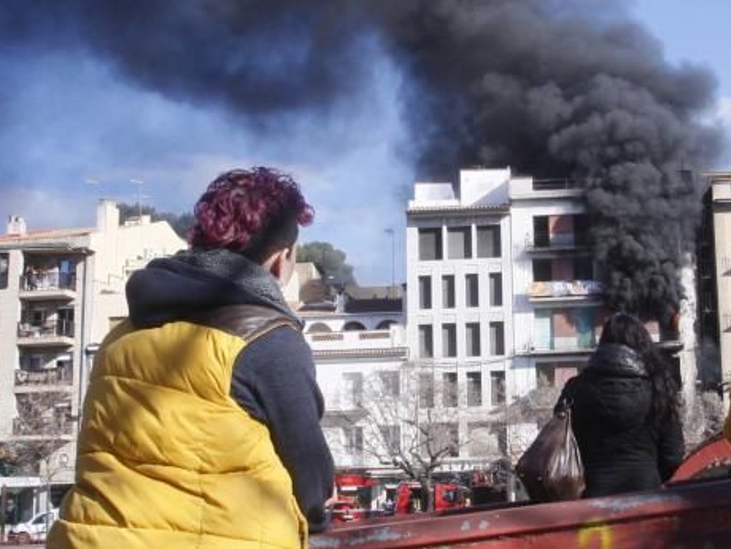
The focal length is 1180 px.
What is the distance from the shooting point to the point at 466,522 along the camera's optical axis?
224 centimetres

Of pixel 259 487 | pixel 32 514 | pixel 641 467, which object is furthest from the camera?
pixel 32 514

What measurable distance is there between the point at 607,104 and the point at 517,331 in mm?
12601

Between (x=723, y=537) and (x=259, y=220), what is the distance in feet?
3.59

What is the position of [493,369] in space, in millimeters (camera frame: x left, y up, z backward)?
(-5480, -4079, -50848)

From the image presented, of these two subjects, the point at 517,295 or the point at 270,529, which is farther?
the point at 517,295

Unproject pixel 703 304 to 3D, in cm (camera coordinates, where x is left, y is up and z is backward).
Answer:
(-1563, -138, -5493)

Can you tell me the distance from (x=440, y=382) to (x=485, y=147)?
1632 centimetres

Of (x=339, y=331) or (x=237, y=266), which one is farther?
(x=339, y=331)

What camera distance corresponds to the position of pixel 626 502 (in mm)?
2307

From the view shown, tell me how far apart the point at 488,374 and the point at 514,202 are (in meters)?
8.00

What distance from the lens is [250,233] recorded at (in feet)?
7.16

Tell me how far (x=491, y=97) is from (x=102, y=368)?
192 ft

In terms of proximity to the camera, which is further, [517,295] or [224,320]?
[517,295]

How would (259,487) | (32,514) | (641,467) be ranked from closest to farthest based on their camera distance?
(259,487), (641,467), (32,514)

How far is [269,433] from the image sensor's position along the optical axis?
6.58ft

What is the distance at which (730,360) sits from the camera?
4906cm

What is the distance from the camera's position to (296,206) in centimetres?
226

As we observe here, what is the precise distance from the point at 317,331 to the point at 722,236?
18.1m

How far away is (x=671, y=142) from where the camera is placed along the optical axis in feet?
179

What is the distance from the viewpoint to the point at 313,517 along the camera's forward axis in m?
2.10

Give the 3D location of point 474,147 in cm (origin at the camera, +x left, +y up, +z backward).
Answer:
(-560, 656, -6054)

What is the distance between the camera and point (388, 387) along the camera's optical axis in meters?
46.8
